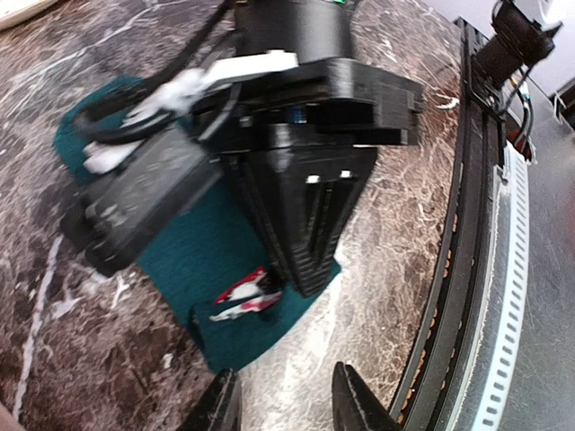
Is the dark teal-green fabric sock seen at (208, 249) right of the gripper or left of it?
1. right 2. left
2
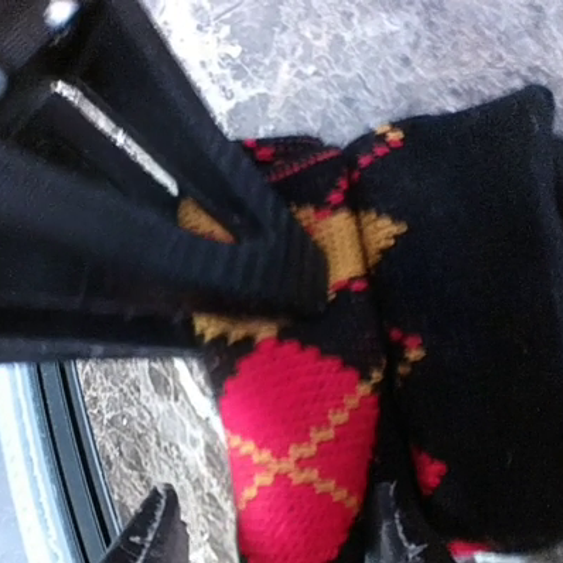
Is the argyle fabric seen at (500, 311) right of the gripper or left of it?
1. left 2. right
2
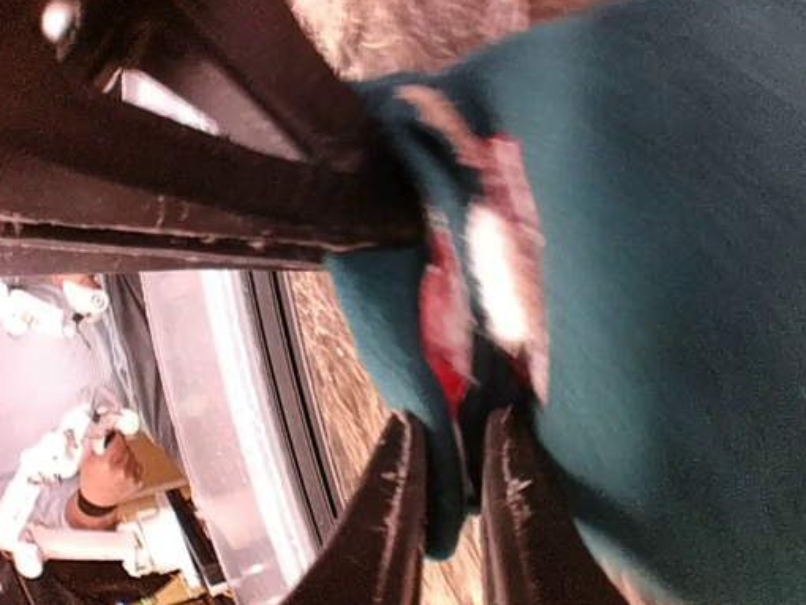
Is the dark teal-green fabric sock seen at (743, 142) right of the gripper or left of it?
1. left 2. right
2
